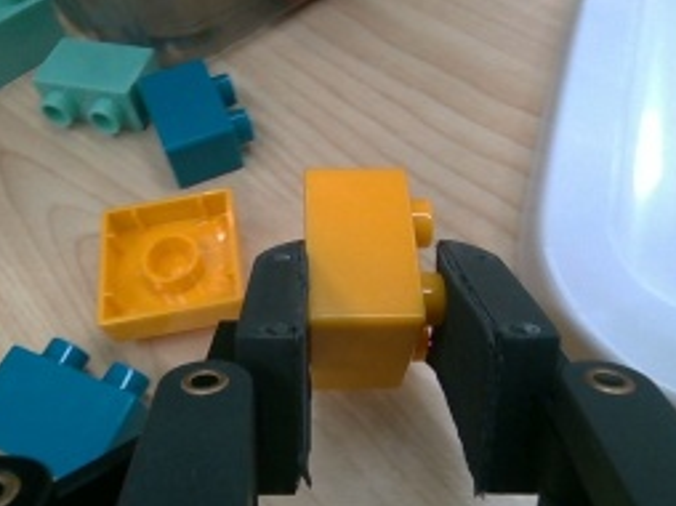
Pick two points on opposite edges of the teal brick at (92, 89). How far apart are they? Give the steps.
Actual size: about 2.3 cm
Opposite edges: (87, 120), (100, 44)
Apparent size = sqrt((100 - 87)^2 + (120 - 44)^2) = 77 px
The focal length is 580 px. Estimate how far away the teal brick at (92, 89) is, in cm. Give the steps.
Depth = focal length * actual size / apparent size = 580 * 2.3 / 77 = 17.3 cm
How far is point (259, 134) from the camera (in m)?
0.169
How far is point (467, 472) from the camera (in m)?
0.115
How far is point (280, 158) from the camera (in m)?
0.163
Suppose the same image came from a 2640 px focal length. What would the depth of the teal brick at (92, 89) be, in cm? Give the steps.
Depth = focal length * actual size / apparent size = 2640 * 2.3 / 77 = 78.9 cm
